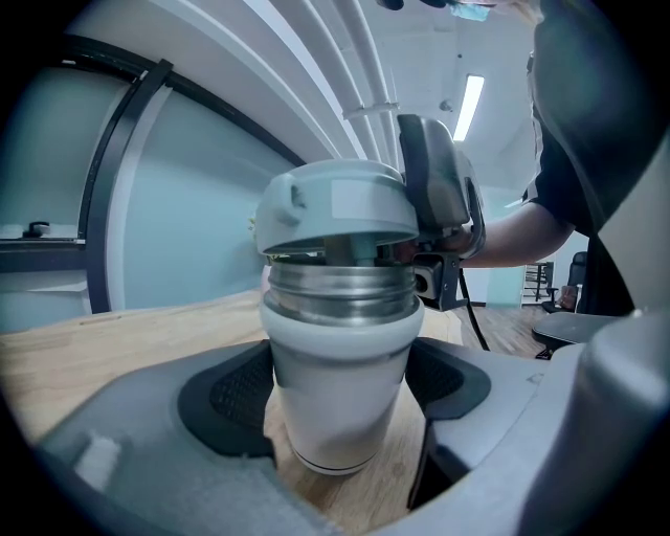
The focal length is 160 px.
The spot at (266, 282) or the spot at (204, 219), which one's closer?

The spot at (266, 282).

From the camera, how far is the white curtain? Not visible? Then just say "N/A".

N/A

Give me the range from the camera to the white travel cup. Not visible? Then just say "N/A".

Approximately 2.1 inches.

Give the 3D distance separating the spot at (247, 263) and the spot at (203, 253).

Approximately 11.9 inches.

